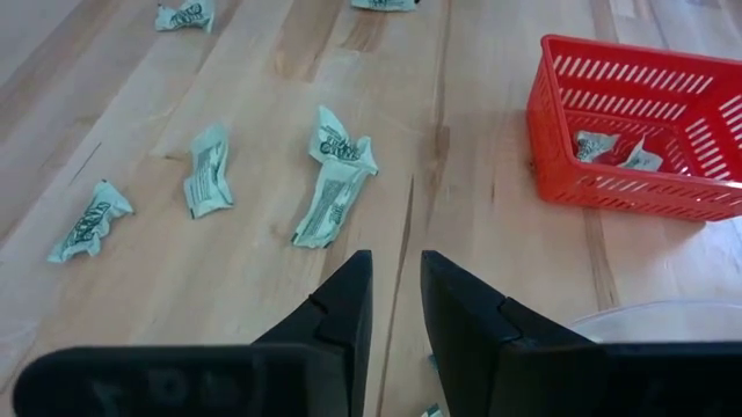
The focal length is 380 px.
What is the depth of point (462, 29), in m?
0.343
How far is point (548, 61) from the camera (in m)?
0.247
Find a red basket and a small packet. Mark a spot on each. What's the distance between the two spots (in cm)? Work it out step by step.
Red basket: pixel (657, 96), depth ~ 28.2 cm
Small packet: pixel (204, 185), depth ~ 23.3 cm
Difference in the image plane ~ 32.6 cm
Depth difference = 28.2 - 23.3 = 4.9 cm
Straight-line distance = sqrt(difference in the image plane**2 + depth difference**2) = sqrt(32.6**2 + 4.9**2) = 33.0 cm
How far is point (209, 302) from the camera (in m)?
0.204
